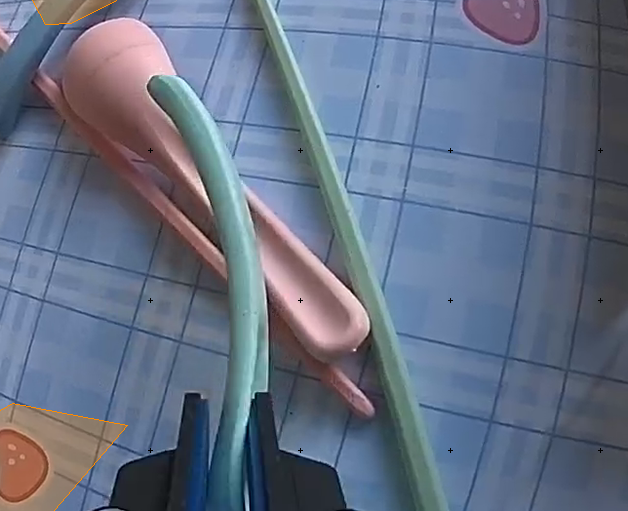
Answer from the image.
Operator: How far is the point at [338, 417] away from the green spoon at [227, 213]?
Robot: 6.3 centimeters
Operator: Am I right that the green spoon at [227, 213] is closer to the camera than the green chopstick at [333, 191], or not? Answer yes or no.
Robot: yes
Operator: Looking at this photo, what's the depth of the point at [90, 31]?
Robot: 17.7 centimeters
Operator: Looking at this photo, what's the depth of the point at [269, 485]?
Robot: 9.2 centimeters
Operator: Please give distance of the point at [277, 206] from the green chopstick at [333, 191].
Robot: 1.8 centimeters
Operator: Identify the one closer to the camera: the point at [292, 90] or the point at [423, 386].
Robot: the point at [423, 386]
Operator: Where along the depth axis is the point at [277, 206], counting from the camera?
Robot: 16.7 centimeters
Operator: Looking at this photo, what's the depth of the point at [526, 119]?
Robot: 15.7 centimeters
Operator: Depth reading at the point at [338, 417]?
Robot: 14.9 centimeters
